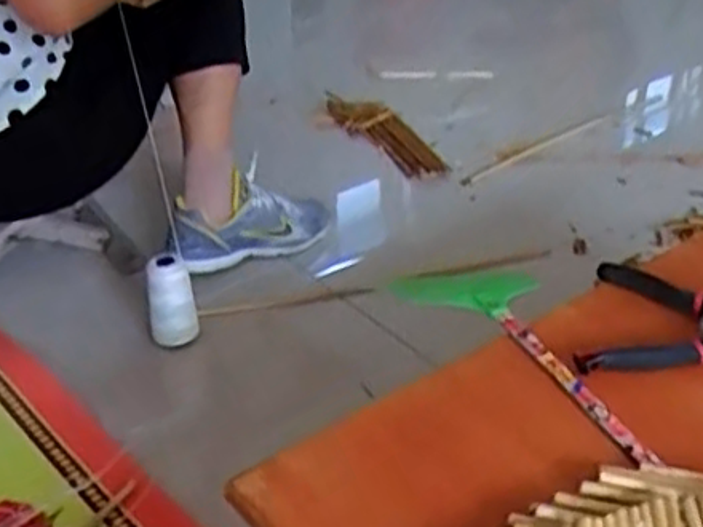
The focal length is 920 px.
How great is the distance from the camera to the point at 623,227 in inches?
51.69

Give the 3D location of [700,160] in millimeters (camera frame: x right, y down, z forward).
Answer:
(576, -170, 1488)

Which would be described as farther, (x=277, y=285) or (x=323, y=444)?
(x=277, y=285)

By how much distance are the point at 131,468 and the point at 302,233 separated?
46.0 centimetres

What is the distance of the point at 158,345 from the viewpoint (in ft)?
3.531

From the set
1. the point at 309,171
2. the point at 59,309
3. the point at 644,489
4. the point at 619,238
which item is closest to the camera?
the point at 644,489

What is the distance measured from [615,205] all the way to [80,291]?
77.0 cm

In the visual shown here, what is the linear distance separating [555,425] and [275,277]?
0.653 metres

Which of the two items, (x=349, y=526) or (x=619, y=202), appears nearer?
(x=349, y=526)

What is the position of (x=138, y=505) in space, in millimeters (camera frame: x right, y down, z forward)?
(-201, 228, 873)

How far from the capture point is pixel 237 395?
109.6cm

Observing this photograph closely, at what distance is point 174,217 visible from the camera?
3.764 feet

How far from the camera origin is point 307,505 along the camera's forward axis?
59.4 cm

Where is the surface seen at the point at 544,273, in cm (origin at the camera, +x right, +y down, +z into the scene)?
(26.5, 1.4, 124.9)

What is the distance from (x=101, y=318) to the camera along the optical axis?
3.759 ft

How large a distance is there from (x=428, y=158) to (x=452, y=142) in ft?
0.241

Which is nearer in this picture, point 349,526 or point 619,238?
point 349,526

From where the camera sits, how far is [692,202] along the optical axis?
1381mm

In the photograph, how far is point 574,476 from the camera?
24.16 inches

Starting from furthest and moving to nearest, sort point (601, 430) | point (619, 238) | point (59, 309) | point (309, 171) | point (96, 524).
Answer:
point (309, 171), point (619, 238), point (59, 309), point (96, 524), point (601, 430)

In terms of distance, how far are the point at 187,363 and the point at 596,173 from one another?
0.731 metres

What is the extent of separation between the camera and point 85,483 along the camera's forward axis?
897 mm

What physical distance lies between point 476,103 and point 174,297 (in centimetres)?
87.9
